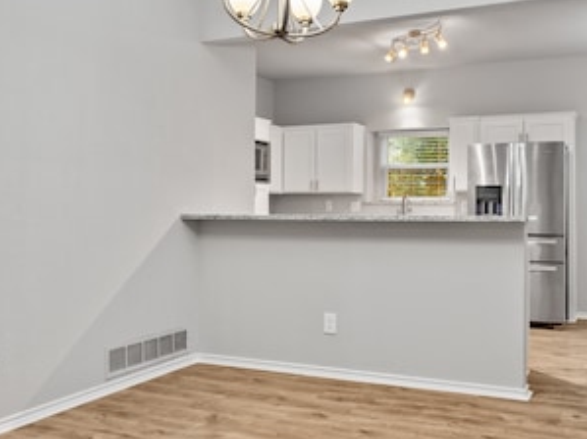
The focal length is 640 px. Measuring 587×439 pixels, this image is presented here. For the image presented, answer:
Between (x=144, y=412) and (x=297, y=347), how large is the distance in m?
1.10

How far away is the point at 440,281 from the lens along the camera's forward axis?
3.66 meters

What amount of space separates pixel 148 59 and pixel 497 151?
363cm

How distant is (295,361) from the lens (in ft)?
13.5

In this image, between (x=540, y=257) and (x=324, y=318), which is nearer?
(x=324, y=318)

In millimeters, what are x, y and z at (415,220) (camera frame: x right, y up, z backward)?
(717, -6, -3656)

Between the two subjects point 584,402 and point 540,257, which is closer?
point 584,402

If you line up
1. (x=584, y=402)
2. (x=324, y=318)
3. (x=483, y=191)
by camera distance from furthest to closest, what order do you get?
(x=483, y=191), (x=324, y=318), (x=584, y=402)

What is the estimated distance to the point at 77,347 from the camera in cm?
356

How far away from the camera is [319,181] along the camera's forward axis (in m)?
7.25

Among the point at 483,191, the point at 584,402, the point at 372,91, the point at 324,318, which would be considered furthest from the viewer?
the point at 372,91

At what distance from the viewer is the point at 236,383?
389 centimetres

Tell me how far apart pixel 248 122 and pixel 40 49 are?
1836mm

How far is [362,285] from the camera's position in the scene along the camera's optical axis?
12.8ft

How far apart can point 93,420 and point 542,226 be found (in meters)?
4.40

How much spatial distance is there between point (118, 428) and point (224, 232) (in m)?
1.58

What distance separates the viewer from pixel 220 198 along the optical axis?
4.65 metres

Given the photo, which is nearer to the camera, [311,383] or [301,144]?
[311,383]

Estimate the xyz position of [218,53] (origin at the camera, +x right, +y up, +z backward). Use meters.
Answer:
(-0.52, 1.18, -4.60)

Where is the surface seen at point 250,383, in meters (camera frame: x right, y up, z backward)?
(-0.25, -0.99, -3.89)

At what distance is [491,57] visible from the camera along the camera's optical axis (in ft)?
21.0

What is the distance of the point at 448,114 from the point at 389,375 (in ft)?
12.7

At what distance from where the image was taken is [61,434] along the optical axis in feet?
10.1
